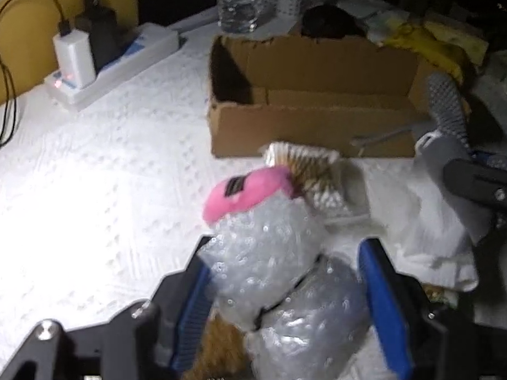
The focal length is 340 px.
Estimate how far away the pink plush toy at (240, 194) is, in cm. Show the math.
Physical size: about 7.0 cm
Edge pixels: (203, 207), (291, 177)
Size in the image = sqrt((291 - 203)^2 + (207 - 177)^2) = 93 px
Distance = focal length * physical size / size in the image = 340 * 7.0 / 93 = 25.6 cm
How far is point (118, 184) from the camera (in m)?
0.273
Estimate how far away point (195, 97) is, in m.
0.377
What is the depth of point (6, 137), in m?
0.280
